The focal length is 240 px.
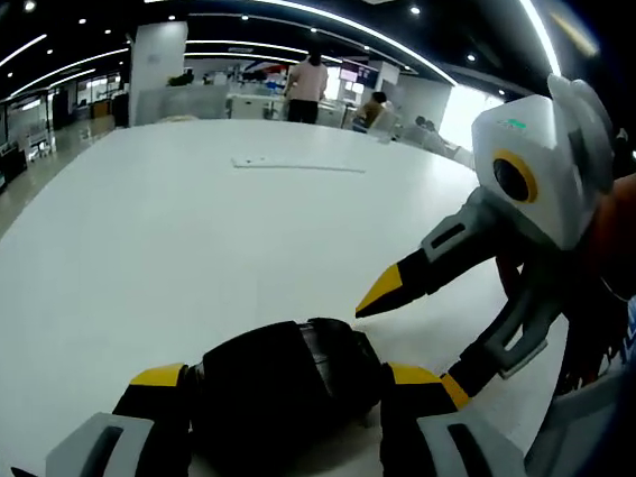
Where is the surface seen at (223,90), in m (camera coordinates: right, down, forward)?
(-0.422, -0.703, 0.901)

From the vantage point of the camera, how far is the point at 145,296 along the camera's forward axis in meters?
0.156

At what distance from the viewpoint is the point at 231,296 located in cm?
18.3

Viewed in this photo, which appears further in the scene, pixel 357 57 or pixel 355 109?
pixel 357 57

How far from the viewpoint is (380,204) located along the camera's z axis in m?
0.402

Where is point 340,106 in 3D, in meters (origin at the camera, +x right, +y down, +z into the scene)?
(0.381, -2.051, 3.295)

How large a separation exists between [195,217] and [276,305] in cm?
15.7

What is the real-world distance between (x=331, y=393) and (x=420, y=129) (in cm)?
410.6

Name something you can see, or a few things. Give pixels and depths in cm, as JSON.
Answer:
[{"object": "black tape measure", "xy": [287, 397], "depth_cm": 5.8}]

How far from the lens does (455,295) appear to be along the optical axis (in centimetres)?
24.8

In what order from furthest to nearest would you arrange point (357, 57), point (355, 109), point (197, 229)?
1. point (357, 57)
2. point (355, 109)
3. point (197, 229)

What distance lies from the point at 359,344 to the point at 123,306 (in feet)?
0.598

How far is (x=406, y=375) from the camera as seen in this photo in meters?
0.085

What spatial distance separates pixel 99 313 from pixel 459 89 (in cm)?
653.0

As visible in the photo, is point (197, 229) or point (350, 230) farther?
point (350, 230)

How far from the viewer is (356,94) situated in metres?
3.337

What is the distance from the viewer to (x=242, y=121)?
83.4 centimetres

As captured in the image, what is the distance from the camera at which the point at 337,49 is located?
5.049 metres
